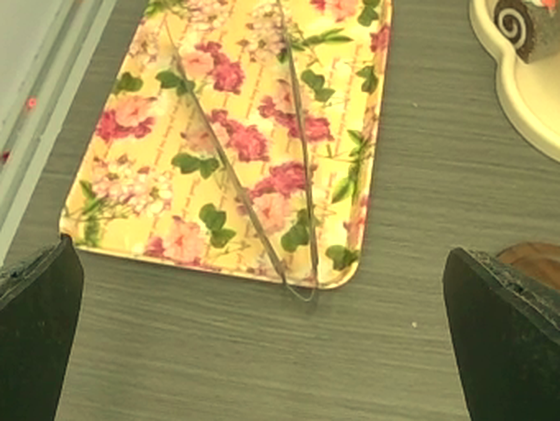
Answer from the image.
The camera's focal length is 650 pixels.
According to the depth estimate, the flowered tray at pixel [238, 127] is 0.505m from the camera.
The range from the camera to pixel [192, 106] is 0.517m.
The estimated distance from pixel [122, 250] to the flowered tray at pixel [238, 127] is 0.132m.
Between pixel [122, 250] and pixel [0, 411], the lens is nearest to pixel [0, 411].
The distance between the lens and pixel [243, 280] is 0.446m.
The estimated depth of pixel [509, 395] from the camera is 0.114m.
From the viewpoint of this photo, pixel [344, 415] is 0.400m away.
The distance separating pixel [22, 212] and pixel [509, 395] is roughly 0.444m.
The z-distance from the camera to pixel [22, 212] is 0.488m.
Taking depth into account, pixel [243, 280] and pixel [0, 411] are 0.341m apart.
